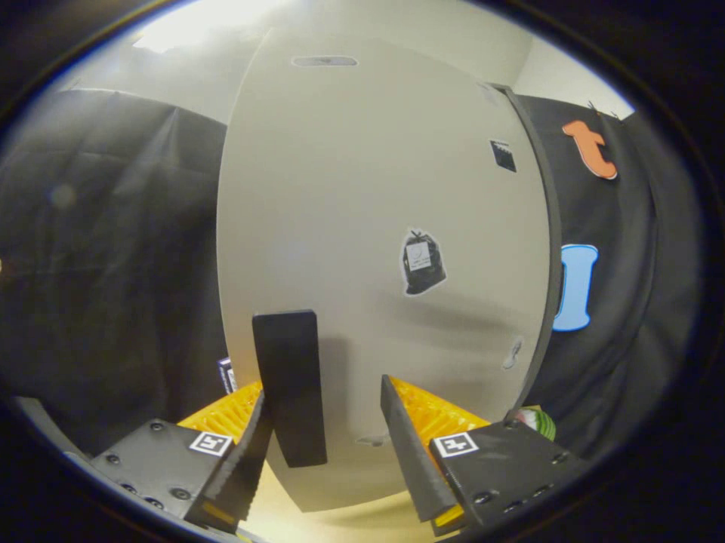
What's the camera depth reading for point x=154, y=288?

Approx. 0.539 metres.

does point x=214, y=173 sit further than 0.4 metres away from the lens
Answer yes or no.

Yes.

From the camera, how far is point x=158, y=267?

Approx. 0.552 metres.

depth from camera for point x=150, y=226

Approx. 0.517 metres.

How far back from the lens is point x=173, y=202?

Approx. 0.573 metres.

